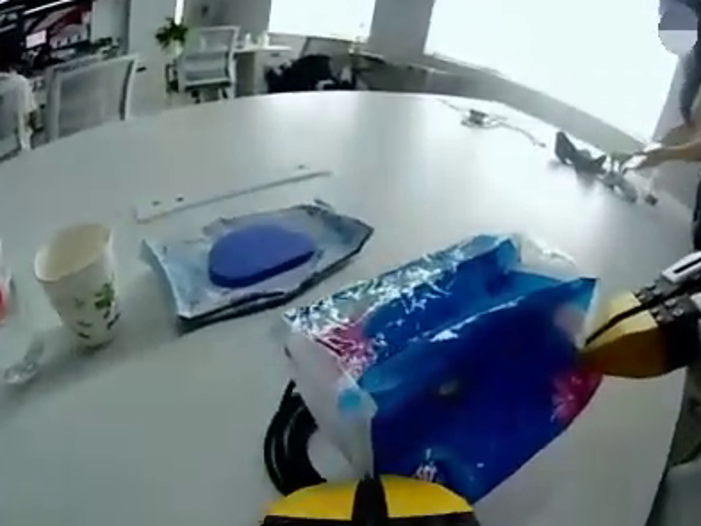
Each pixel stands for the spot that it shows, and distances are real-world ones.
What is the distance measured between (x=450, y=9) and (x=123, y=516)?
9.945 feet

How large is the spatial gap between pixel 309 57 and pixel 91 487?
283.0 cm

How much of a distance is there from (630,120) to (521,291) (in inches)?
90.78

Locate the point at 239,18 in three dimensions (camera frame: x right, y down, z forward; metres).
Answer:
(-1.427, -3.256, 4.048)

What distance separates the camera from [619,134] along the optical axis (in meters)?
1.698

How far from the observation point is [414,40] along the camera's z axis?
2.553 m

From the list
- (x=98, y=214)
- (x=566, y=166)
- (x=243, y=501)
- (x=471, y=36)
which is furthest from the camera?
(x=471, y=36)

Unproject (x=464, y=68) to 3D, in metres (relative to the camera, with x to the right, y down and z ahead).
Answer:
(0.773, -1.385, 2.312)

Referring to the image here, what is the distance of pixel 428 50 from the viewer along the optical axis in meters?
2.500

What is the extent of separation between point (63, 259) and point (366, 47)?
3.318 meters

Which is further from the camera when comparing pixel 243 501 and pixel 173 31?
pixel 173 31

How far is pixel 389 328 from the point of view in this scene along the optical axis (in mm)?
150

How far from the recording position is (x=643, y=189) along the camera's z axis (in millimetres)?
1043

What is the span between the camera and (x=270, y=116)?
82.7 centimetres

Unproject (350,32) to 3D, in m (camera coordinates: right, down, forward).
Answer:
(-0.011, -2.172, 3.069)

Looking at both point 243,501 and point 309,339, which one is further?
point 243,501

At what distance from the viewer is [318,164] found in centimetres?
59.6

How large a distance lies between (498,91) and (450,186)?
2.055 metres

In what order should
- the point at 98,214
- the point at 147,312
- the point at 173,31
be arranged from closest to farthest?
the point at 147,312 < the point at 98,214 < the point at 173,31

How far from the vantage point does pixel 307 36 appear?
266.5cm

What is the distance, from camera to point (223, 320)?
0.972 ft

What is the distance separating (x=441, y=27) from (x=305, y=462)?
2.945 m

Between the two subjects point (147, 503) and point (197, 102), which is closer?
point (147, 503)
